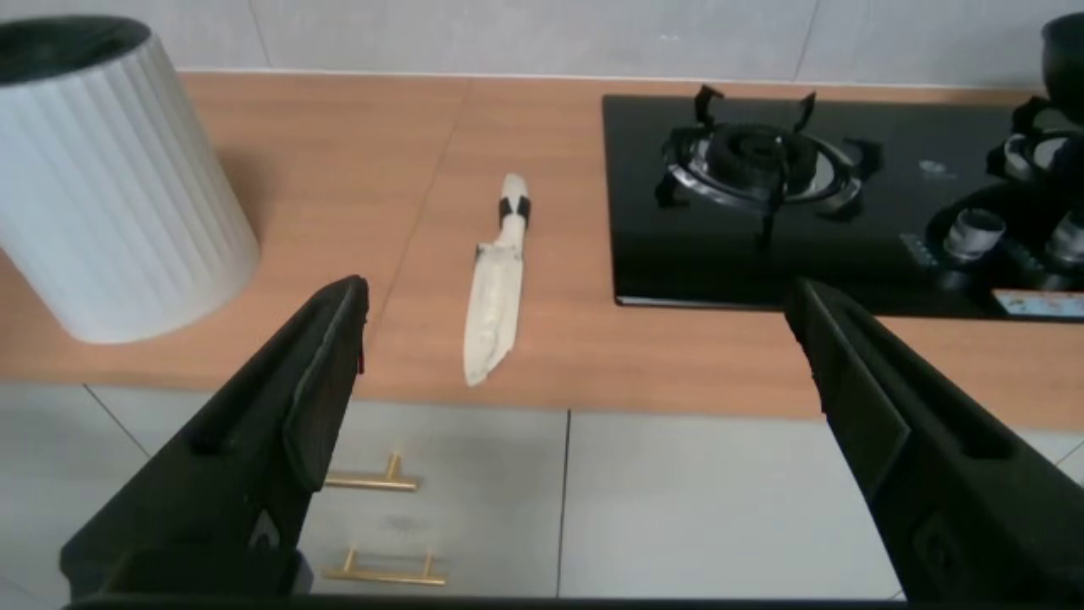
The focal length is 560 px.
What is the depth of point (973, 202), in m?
0.58
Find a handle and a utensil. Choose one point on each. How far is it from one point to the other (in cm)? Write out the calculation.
Handle: pixel (385, 482), depth ≈ 49.8 cm
Utensil: pixel (498, 256), depth ≈ 48.3 cm
Offset in the image plane ≈ 22.6 cm
Depth offset = 49.8 − 48.3 = 1.5 cm
Straight-line distance = √(offset in the image plane² + depth offset²) = √(22.6² + 1.5²) = 22.6 cm
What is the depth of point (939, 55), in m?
0.78
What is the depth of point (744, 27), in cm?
76.2
